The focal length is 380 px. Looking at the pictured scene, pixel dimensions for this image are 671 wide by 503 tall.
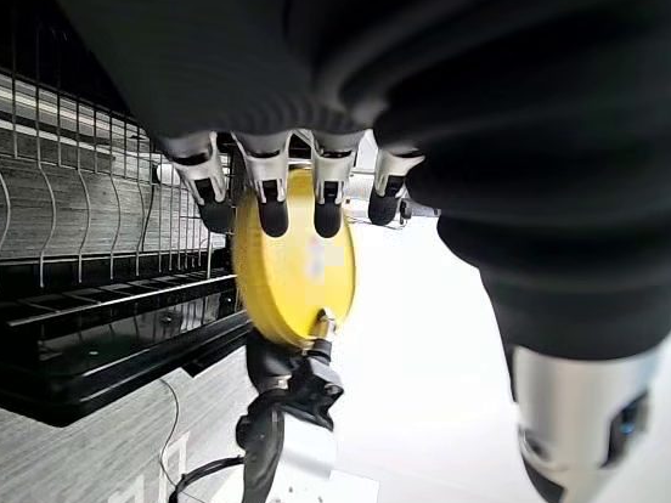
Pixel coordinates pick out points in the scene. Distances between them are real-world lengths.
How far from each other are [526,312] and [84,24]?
3.77 inches

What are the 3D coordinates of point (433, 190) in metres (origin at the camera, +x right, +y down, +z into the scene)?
(0.017, -0.011, 0.069)

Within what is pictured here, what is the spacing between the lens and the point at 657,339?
0.231 feet

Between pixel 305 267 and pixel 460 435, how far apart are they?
133.9 cm

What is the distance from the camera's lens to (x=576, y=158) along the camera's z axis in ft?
0.166

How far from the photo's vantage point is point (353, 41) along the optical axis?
5.6cm

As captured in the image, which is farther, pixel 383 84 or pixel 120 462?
pixel 120 462

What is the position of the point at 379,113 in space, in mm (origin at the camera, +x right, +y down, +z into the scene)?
(8, -24, 70)

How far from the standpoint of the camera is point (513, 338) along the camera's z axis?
0.283 feet

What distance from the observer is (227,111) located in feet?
0.273

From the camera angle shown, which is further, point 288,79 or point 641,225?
point 288,79

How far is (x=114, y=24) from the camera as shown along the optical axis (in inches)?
2.56

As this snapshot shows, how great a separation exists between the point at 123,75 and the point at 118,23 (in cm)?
1.3

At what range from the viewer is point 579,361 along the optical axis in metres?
0.078

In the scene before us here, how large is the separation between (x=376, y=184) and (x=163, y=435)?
1.460 meters

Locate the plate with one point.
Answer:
(294, 267)

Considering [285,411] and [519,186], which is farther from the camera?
[285,411]

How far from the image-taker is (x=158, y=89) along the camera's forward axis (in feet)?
0.259
